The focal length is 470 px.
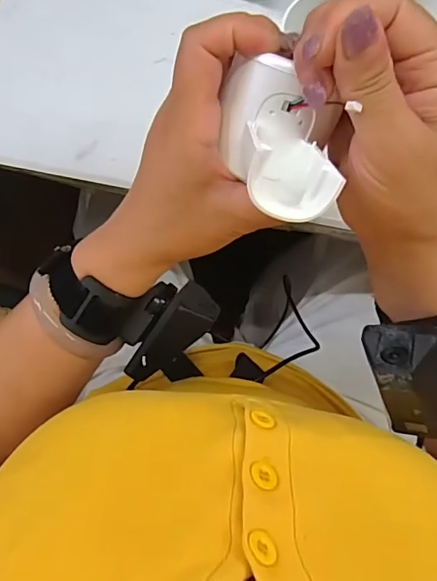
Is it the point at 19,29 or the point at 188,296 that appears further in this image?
the point at 19,29

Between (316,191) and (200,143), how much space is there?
0.064m

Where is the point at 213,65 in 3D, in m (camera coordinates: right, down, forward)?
(-0.002, -0.101, 0.203)

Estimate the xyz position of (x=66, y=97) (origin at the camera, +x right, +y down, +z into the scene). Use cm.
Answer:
(-12.3, -15.7, 36.0)

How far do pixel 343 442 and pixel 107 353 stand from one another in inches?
5.61

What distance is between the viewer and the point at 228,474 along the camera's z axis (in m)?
0.225

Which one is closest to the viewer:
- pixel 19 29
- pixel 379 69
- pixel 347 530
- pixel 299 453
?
pixel 379 69

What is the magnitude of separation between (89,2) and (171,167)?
0.244 meters

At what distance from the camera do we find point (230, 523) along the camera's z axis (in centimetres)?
20.6

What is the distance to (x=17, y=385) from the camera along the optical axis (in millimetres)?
284

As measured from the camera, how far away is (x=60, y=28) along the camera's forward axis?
0.359 meters

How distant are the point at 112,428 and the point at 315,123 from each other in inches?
7.09

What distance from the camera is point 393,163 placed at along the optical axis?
18.5cm

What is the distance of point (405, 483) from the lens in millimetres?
229

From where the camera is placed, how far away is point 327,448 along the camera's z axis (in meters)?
0.242

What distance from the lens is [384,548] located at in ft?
0.674

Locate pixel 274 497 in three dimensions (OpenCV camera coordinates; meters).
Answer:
(0.023, 0.088, 0.218)

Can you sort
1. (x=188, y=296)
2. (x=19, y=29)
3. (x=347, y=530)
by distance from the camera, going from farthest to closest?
(x=19, y=29) > (x=188, y=296) > (x=347, y=530)

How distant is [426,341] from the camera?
0.741ft

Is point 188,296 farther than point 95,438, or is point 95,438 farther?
point 188,296

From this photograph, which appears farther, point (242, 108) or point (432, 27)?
point (242, 108)

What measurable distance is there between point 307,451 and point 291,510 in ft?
0.104

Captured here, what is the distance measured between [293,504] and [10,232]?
0.785 metres
